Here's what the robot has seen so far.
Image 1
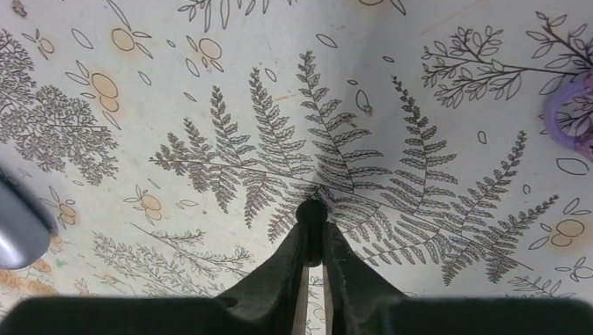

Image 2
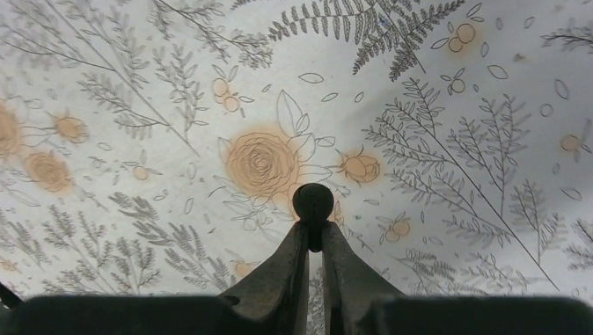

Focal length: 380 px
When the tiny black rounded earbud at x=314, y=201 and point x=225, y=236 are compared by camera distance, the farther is point x=225, y=236.
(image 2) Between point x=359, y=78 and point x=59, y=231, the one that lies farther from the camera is point x=59, y=231.
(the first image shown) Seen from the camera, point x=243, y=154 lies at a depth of 15.3 cm.
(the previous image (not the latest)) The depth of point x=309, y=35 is 11.8 cm.
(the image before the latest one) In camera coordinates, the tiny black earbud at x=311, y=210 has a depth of 15.3 cm.
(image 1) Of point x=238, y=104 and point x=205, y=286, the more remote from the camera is point x=205, y=286.
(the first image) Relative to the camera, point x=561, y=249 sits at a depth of 13.3 cm.
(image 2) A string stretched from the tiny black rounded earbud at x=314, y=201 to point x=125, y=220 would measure 16.6 cm.
